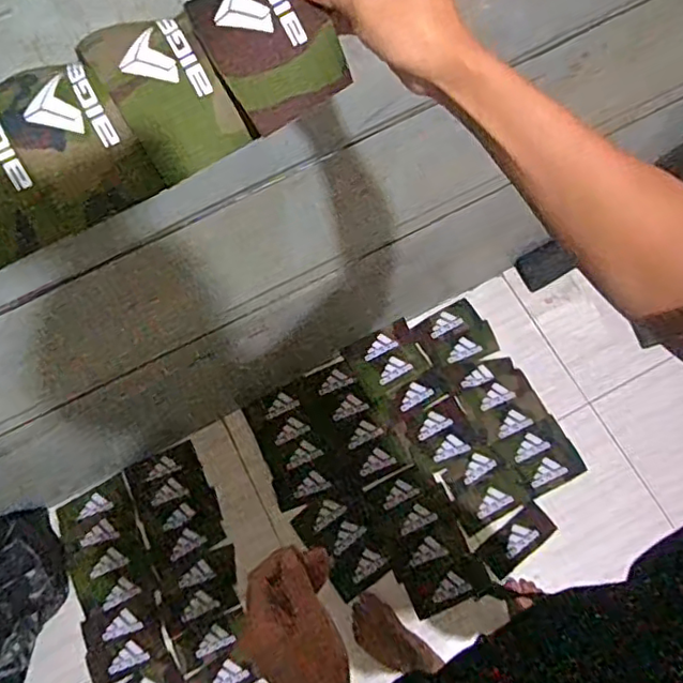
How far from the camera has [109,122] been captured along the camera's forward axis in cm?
42.4

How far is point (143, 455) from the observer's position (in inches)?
59.70

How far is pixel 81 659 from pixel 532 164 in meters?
1.494

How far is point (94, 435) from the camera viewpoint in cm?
147.4

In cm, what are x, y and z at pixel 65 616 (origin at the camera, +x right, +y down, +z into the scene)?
(-61.8, 61.5, 144.3)

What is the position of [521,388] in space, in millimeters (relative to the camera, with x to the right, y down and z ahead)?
(440, 113, 1565)

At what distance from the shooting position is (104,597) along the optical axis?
1475 mm

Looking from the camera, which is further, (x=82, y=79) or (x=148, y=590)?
(x=148, y=590)

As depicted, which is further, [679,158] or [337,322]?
[337,322]

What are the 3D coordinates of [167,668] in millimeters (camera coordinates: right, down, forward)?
(-396, 744, 1475)

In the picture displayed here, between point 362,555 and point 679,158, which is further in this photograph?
point 362,555

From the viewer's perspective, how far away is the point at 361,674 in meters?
1.408

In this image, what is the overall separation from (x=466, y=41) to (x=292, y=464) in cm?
125.6

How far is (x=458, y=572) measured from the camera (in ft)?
4.818

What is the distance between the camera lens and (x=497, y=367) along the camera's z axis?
5.186ft

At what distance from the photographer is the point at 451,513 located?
150.6cm

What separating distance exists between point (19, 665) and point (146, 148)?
134.7cm

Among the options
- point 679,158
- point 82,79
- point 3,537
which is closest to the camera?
point 82,79

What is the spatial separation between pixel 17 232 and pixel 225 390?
3.679 feet

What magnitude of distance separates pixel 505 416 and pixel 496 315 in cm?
25.2

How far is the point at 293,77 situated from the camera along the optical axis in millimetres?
424

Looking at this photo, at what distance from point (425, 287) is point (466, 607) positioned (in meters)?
0.743

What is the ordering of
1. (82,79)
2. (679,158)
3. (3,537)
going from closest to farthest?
(82,79) < (679,158) < (3,537)
